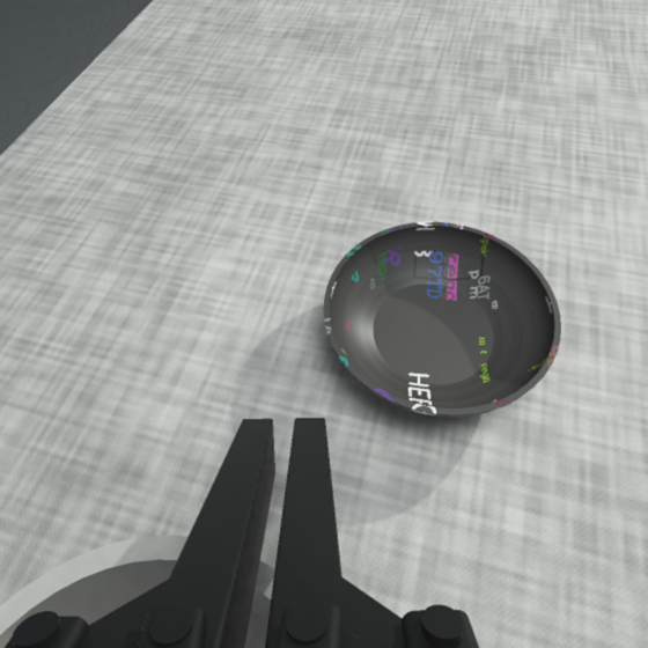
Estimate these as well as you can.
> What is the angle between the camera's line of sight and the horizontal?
57 deg
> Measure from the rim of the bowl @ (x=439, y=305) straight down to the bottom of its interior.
0.6 inches
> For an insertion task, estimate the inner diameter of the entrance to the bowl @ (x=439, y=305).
3.0 inches
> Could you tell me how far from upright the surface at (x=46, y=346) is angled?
90 deg
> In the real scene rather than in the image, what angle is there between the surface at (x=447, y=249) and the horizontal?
46 deg
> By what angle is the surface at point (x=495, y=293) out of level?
33 deg
